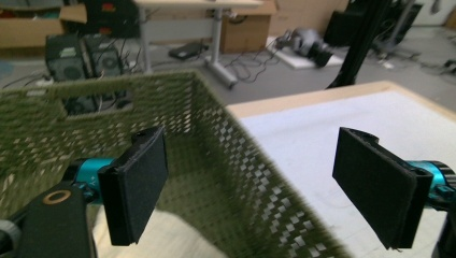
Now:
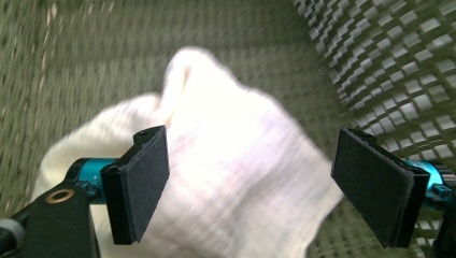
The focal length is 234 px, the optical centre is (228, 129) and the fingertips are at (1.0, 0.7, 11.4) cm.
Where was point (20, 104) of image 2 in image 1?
out of view
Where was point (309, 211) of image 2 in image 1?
out of view
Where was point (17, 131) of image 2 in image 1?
out of view
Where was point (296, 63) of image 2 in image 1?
[198, 184]
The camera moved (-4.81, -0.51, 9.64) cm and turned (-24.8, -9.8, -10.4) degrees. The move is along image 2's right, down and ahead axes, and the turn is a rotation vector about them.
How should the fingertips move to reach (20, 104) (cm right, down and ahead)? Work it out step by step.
Match in image 1: out of view, so can't triangulate
Depth ≈ 16.7 cm
Right of the camera = (x - centre x) * depth / focal length = (20 - 228) * 16.7 / 234 = -14.8 cm
Down from the camera = (y - centre y) * depth / focal length = (104 - 129) * 16.7 / 234 = -1.8 cm
Offset = (right, down, depth) - fingertips = (-14.8, -1.8, 16.7) - (1.0, 0.7, 11.4) = (-15.8, -2.5, 5.3) cm
Would closing now pinch that exact spot? no
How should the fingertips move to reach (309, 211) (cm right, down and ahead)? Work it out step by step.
Match in image 1: out of view, so can't triangulate
Depth ≈ 16.2 cm
Right of the camera = (x - centre x) * depth / focal length = (309 - 228) * 16.2 / 234 = 5.6 cm
Down from the camera = (y - centre y) * depth / focal length = (211 - 129) * 16.2 / 234 = 5.7 cm
Offset = (right, down, depth) - fingertips = (5.6, 5.7, 16.2) - (1.0, 0.7, 11.4) = (4.6, 5.0, 4.8) cm
Would closing now pinch that exact spot? no
